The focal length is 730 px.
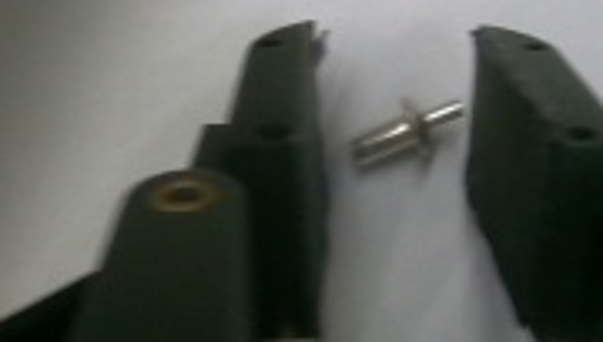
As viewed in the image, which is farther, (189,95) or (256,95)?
(189,95)

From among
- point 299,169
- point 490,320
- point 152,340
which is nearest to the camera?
point 152,340

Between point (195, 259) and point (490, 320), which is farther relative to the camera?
point (490, 320)

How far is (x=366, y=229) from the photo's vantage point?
0.107m

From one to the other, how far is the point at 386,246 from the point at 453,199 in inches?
0.48

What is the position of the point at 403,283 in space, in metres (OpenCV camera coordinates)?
(0.015, 0.016, 0.106)

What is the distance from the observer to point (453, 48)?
11.1 centimetres

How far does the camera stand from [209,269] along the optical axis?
64 millimetres

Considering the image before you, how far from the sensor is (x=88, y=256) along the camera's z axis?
0.360ft

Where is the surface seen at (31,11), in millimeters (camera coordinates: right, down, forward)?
(-42, -25, 117)

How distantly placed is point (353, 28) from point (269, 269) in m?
0.048

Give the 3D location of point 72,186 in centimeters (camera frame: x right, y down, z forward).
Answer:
(-3.4, 0.2, 11.2)

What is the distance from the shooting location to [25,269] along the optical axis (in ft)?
0.362

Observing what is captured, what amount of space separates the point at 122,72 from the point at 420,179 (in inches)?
1.92

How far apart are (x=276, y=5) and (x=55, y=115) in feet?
0.124

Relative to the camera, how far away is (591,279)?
3.01 inches

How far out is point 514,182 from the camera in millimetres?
82

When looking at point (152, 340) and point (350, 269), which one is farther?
point (350, 269)

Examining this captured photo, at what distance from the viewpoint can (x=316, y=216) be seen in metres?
0.083

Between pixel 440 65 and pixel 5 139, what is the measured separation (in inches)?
2.66

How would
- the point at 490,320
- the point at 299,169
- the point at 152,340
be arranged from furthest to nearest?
the point at 490,320
the point at 299,169
the point at 152,340

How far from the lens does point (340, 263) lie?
0.107m
